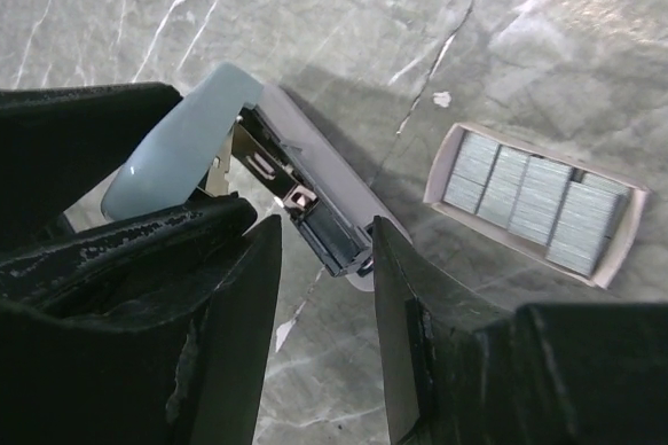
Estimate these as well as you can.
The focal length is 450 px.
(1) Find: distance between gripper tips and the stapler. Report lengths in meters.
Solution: 0.051 m
